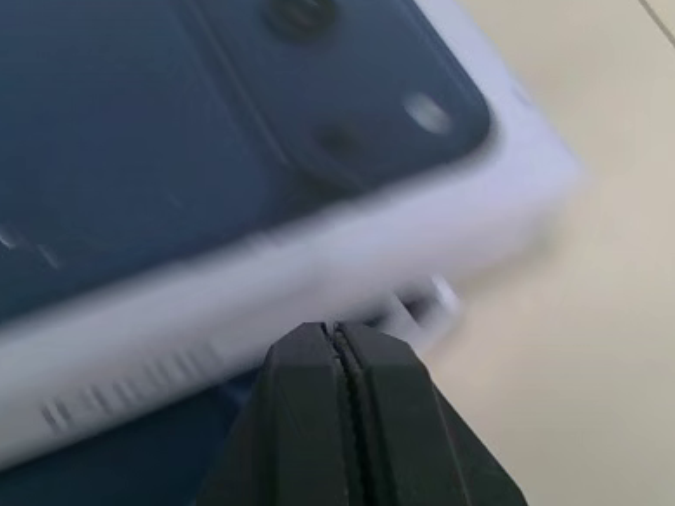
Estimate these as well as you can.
Q1. Point (x=193, y=349) or point (x=200, y=4), farther from camera?
A1. point (x=200, y=4)

Q2. Point (x=238, y=35) or point (x=61, y=408), farther from camera?
A2. point (x=238, y=35)

Q3. Point (x=238, y=38) or point (x=337, y=425), farther from camera?
A3. point (x=238, y=38)

Q4. Any idea how far point (x=469, y=87) is from point (x=337, y=425)?
A4. 9.7 cm

Q5. Compute the depth of point (x=469, y=87) in camera coordinates.
A5. 14.7 cm

Q6. Please determine how far apart point (x=193, y=349) and point (x=200, y=4) are.
A6. 6.7 cm

